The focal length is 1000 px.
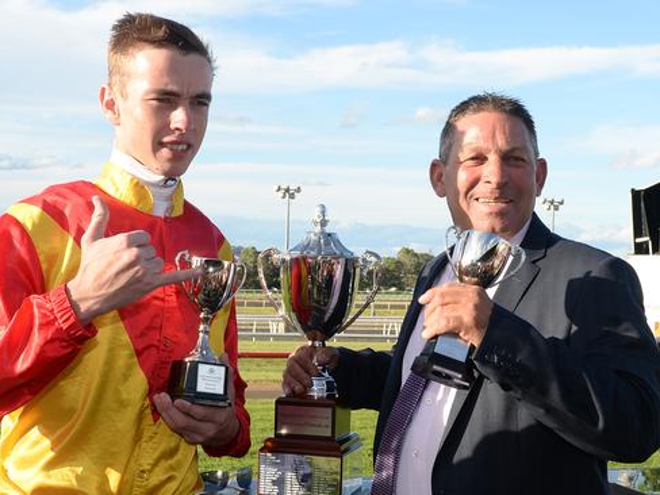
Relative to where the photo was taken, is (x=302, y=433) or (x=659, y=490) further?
(x=659, y=490)

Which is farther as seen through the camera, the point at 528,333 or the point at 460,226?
the point at 460,226

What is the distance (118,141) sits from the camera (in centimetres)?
275

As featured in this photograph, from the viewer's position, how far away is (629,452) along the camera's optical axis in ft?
8.38

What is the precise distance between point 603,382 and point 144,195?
1311 millimetres

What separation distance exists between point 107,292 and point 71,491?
1.88ft

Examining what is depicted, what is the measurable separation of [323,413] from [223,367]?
1.68 ft

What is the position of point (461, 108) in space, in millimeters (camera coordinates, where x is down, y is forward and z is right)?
(-419, 3012, 399)

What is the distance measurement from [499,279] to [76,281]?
108 cm

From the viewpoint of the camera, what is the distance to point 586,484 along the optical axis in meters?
2.72

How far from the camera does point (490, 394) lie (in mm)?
2725

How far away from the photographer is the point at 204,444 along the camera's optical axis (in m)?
2.76

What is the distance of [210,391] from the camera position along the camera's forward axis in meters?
2.52

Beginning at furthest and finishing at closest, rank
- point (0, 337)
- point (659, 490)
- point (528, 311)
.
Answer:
point (659, 490) → point (528, 311) → point (0, 337)

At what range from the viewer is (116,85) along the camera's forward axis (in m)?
2.71

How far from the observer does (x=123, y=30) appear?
8.88 feet

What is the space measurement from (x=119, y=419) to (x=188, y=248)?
1.72ft

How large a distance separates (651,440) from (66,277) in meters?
1.57

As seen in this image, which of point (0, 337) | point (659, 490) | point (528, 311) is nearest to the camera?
point (0, 337)

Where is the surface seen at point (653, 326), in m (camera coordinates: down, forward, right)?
(1.94, 24.36, 7.94)

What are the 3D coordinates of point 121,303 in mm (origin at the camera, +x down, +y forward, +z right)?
(131, 2329, -486)

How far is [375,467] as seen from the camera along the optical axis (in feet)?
9.79

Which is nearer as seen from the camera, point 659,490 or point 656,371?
point 656,371
